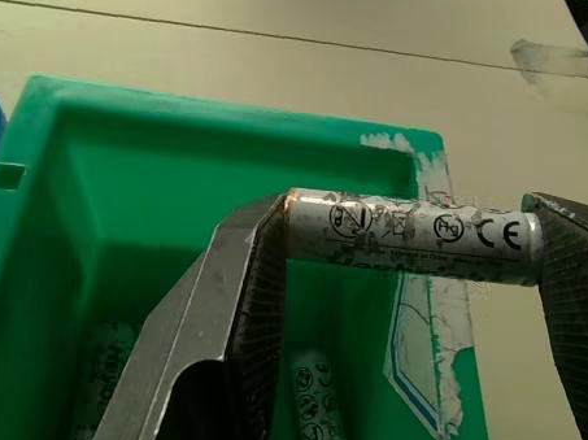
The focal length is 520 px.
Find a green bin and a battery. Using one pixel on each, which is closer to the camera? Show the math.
Green bin: at (108, 188), depth ≈ 15.0 cm
Battery: at (375, 232), depth ≈ 9.4 cm
Comparison: 9.4 < 15.0
Answer: battery
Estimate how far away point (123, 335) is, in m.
0.170
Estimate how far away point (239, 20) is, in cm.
27.4
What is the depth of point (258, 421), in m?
0.068
